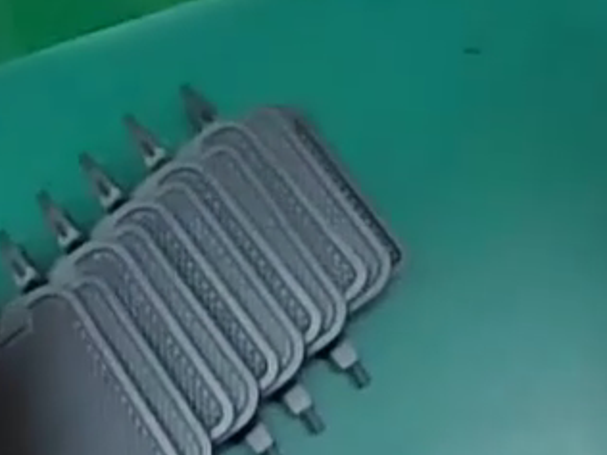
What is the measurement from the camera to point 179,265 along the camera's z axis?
499mm

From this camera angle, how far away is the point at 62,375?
0.483m

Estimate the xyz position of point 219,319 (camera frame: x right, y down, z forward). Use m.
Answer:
(-0.035, 0.038, 0.491)

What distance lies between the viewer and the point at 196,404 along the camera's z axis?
0.474 m

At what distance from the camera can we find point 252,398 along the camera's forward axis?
47.8 centimetres

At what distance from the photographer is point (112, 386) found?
1.567ft

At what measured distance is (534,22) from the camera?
59.0 centimetres

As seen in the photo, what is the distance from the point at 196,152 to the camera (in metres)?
0.522

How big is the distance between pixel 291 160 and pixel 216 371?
0.101m

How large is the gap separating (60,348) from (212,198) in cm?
9.1

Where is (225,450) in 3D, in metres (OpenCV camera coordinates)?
(-0.032, 0.091, 0.486)

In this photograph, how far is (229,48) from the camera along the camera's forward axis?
563 mm

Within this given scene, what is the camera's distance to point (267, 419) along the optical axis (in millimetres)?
492

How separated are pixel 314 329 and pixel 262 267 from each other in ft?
0.114

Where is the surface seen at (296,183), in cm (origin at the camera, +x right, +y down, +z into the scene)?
(-0.3, -1.8, 51.9)
